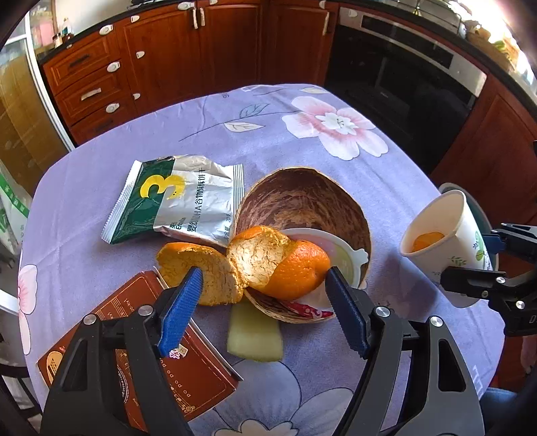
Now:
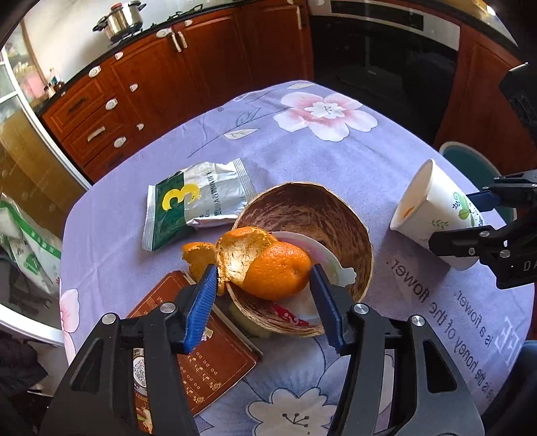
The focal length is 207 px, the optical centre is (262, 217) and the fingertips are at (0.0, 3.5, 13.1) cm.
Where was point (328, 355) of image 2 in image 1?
[305, 392]
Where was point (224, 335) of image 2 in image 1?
[199, 355]
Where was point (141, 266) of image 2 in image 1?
[105, 258]
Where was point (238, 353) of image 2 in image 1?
[215, 376]
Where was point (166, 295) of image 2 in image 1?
[135, 298]
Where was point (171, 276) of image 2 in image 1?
[142, 277]
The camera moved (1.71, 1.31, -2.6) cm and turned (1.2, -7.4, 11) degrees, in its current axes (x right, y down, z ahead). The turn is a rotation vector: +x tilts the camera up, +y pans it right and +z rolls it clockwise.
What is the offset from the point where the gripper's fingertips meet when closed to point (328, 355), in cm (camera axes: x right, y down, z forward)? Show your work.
Same point in image 1: (305, 392)
Lens distortion: too large to triangulate
Depth ≈ 11.8 cm
Right of the camera ≈ 4.7 cm
Down from the camera ≈ 9.9 cm
Offset = (right, down, depth) - fingertips = (4.7, 9.9, 11.8) - (0.0, 3.5, 13.1) = (4.7, 6.4, -1.3) cm
Between the fingers? no
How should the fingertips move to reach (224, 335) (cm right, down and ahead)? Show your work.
Same point in image 1: (199, 355)
Lens distortion: too large to triangulate
Depth ≈ 12.1 cm
Right of the camera ≈ -2.6 cm
Down from the camera ≈ 8.0 cm
Offset = (right, down, depth) - fingertips = (-2.6, 8.0, 12.1) - (0.0, 3.5, 13.1) = (-2.6, 4.5, -1.0) cm
Between the fingers? no
